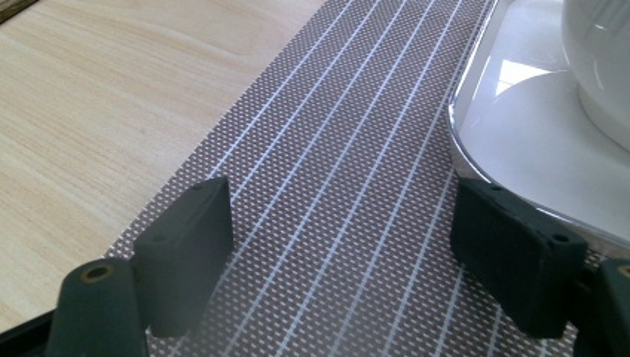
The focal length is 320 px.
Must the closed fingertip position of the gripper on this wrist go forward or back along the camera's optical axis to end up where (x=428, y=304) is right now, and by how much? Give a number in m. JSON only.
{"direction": "back", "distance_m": 0.017}

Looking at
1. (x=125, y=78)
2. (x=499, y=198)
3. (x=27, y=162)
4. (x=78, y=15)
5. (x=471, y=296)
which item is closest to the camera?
(x=499, y=198)

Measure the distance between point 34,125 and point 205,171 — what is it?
7.7 centimetres

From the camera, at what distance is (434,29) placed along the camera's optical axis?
15.9 cm

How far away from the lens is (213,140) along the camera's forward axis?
0.126 m

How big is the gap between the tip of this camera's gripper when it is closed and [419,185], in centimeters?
2.9

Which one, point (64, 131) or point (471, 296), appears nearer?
point (471, 296)

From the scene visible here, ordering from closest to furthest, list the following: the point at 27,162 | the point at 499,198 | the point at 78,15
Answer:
the point at 499,198, the point at 27,162, the point at 78,15

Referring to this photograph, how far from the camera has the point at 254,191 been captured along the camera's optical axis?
115mm

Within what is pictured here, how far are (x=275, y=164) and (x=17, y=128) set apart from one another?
0.352 feet

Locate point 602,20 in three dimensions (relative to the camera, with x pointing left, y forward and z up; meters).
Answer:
(-0.083, 0.092, 0.045)

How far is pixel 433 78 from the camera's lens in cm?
14.2

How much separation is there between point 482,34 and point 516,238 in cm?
12.2

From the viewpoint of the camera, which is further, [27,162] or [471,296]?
[27,162]

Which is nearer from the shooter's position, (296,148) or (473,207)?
(473,207)

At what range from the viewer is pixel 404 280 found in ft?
0.324

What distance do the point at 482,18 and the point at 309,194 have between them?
13.3 cm

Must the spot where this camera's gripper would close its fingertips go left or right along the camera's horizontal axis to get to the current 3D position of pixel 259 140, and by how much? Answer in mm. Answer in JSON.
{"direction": "left", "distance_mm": 30}

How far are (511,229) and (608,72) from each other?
6.8cm

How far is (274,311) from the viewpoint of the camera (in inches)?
3.73

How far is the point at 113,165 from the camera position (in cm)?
12.1

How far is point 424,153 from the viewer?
122 mm

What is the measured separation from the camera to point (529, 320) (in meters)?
0.066

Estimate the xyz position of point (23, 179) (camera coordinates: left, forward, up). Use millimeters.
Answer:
(107, 118, 0)

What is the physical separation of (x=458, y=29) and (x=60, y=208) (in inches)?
7.38

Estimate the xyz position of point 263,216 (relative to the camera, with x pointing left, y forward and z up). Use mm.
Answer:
(17, 110, -13)

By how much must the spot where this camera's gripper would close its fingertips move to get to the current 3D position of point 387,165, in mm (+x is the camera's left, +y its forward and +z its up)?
(-18, 7, 11)
